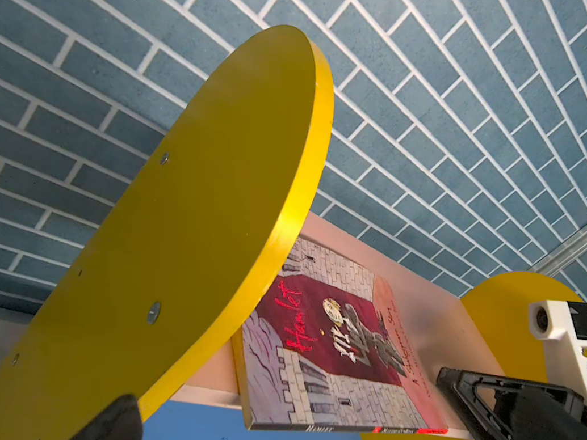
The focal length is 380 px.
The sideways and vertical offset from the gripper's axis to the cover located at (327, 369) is 1 mm left and 112 mm down.
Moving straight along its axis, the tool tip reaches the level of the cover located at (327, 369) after 95 mm.
